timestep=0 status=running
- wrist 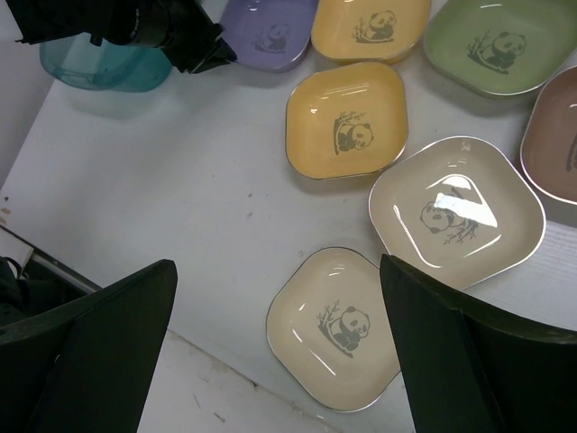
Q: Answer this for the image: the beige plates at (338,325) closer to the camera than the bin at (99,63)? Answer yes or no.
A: yes
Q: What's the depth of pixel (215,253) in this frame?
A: Looking through the camera, pixel (215,253) is about 47.1 cm away.
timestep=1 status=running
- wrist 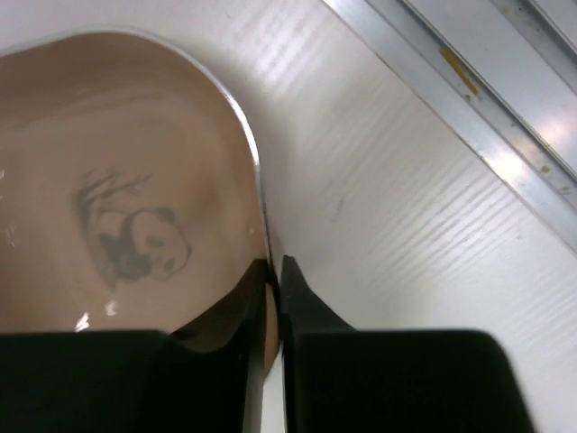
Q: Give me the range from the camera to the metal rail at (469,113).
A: The metal rail at (469,113) lies at roughly 13.6 cm from the camera.
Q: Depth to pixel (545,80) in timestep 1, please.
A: Pixel (545,80) in timestep 1 sits 13.0 cm from the camera.
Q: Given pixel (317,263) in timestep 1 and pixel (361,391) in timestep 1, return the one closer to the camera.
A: Pixel (317,263) in timestep 1 and pixel (361,391) in timestep 1 differ in depth, and the closer of them is pixel (361,391) in timestep 1.
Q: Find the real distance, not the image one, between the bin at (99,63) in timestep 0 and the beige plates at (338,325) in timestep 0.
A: The beige plates at (338,325) in timestep 0 lies at a distance from the bin at (99,63) in timestep 0 of about 63.1 cm.
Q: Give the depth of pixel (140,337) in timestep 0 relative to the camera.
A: The range from the camera to pixel (140,337) in timestep 0 is 11.3 cm.
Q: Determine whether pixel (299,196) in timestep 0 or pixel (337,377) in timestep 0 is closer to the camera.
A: Of the two, pixel (299,196) in timestep 0 and pixel (337,377) in timestep 0, the one nearest the camera is pixel (337,377) in timestep 0.
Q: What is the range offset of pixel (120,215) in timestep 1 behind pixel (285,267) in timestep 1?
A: Relative to pixel (285,267) in timestep 1, pixel (120,215) in timestep 1 is further back by 2.7 cm.
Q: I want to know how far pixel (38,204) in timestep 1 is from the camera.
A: Pixel (38,204) in timestep 1 lies at roughly 15.6 cm from the camera.
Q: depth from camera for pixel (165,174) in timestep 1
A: Relative to the camera, pixel (165,174) in timestep 1 sits at a depth of 14.8 cm.
